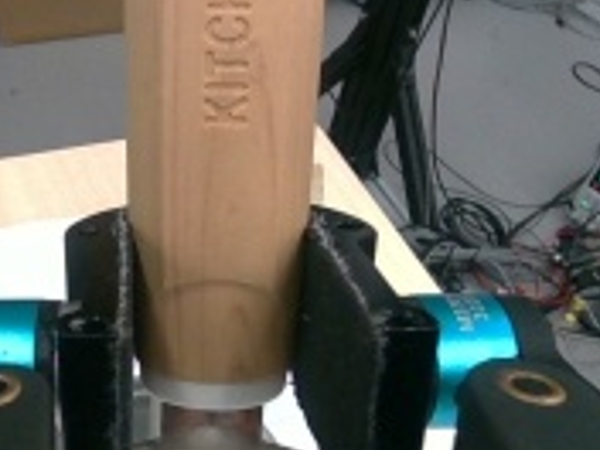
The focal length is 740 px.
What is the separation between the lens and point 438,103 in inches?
75.12

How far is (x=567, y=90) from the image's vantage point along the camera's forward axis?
2.03 m

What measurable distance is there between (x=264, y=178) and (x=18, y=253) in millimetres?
434

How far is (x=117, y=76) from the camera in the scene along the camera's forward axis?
1.76 meters

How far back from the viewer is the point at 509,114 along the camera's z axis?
192.6 centimetres

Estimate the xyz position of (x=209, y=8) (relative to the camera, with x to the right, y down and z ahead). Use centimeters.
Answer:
(-1.1, -2.5, 8.7)

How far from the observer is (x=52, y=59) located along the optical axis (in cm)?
176.7

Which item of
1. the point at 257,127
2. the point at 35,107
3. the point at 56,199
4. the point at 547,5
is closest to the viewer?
the point at 257,127

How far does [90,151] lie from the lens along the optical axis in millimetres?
595

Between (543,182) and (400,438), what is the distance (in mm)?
1761

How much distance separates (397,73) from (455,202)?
31.3 cm

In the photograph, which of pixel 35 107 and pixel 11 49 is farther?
pixel 11 49

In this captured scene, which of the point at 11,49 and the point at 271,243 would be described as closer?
the point at 271,243

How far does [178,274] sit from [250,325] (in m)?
0.01

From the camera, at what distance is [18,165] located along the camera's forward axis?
1.860ft

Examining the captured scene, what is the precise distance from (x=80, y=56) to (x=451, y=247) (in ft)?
3.27

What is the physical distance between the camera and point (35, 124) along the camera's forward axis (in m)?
1.59

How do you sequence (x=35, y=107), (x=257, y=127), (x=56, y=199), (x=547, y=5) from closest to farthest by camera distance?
(x=257, y=127)
(x=56, y=199)
(x=35, y=107)
(x=547, y=5)

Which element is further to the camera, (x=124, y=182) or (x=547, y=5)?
(x=547, y=5)

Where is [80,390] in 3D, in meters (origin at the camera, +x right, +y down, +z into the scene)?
(-0.022, 0.017, 0.072)

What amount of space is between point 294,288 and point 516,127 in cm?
187.2

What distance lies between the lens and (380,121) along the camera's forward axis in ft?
4.88

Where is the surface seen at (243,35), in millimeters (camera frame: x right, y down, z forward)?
(-7, -22, 89)
